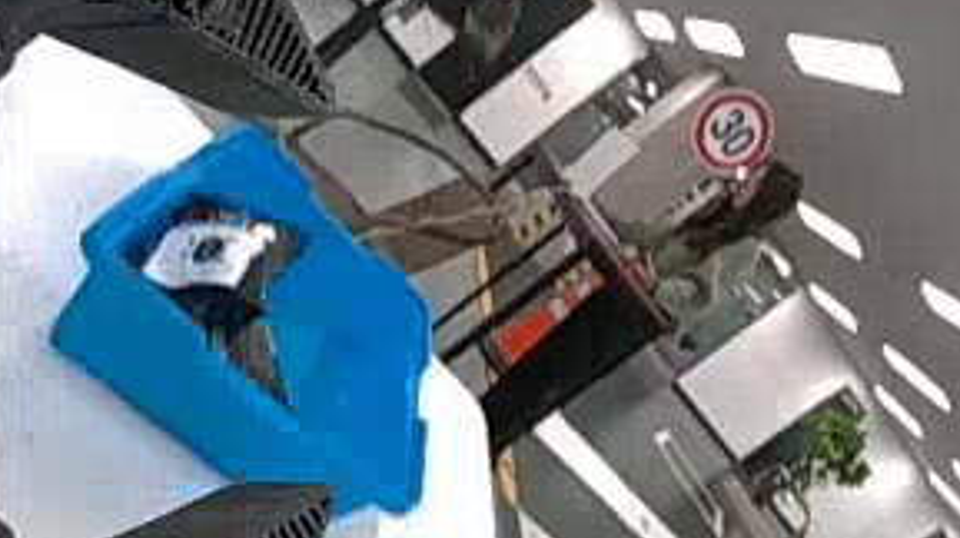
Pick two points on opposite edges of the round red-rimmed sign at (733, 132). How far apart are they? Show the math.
Real size ≈ 43.4 cm
Edge pixels: (692, 132), (772, 132)
Size in the image = 772 - 692 = 80 px
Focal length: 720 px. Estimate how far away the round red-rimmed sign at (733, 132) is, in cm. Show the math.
Depth = focal length · real size / size in the image = 720 · 43.4 / 80 = 390.6 cm
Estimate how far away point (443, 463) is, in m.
0.713
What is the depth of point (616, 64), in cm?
819.2
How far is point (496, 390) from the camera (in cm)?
258.5
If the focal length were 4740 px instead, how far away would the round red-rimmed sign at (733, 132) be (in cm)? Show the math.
Depth = focal length · real size / size in the image = 4740 · 43.4 / 80 = 2571.4 cm
